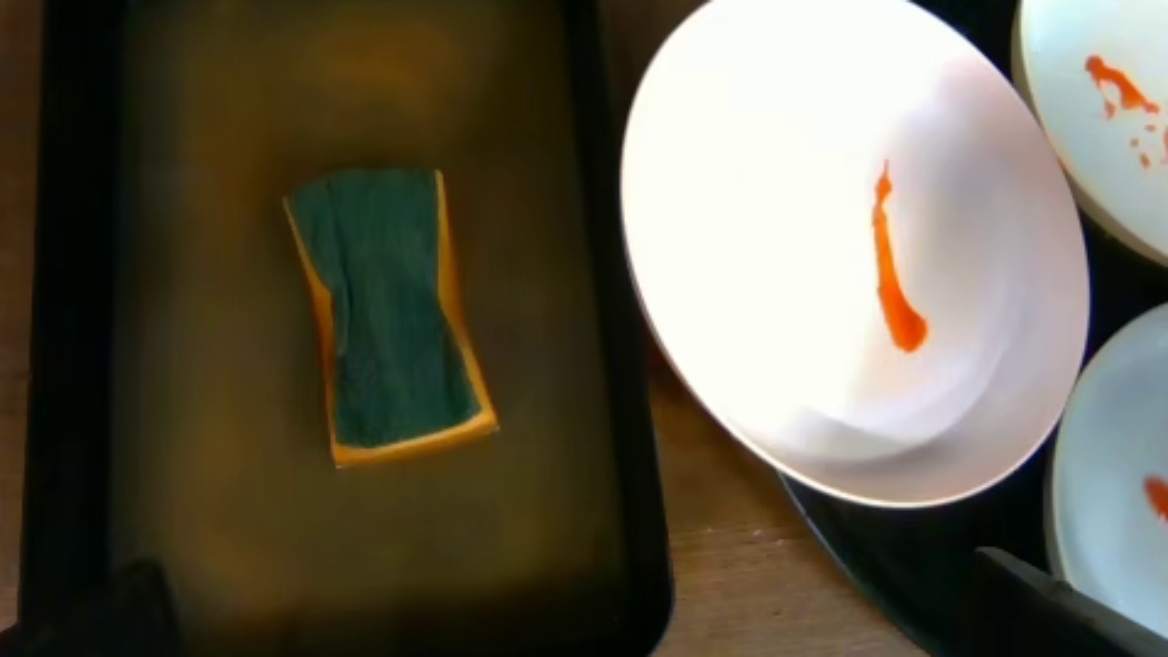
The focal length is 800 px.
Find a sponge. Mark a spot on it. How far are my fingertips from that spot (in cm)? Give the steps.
Where the fingertips would meet: pixel (564, 600), depth ≈ 9.5 cm
Sponge: pixel (388, 312), depth ≈ 26.2 cm
Forward = object depth - fingertip depth = 26.2 - 9.5 = 16.7 cm
Right of the fingertips ≈ -6.0 cm
Down from the fingertips ≈ -3.6 cm
Straight-line distance = sqrt(forward^2 + right^2 + down^2) = sqrt(16.7^2 + (-6.0)^2 + (-3.6)^2) = 18.1 cm
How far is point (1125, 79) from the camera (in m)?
0.333
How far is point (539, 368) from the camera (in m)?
0.289
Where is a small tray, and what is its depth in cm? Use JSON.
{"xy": [72, 243], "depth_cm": 26.6}
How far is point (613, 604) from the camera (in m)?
0.273
